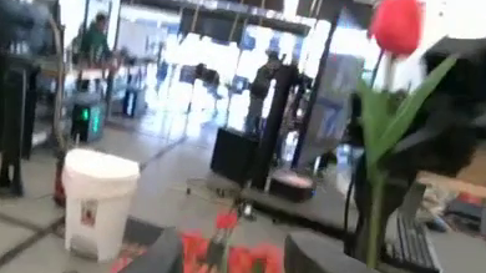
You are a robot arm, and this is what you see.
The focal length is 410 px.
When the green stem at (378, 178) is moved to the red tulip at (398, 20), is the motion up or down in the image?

up

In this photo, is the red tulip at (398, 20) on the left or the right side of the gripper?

right

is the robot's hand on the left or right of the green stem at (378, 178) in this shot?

left

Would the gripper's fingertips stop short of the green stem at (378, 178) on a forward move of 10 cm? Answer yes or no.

yes

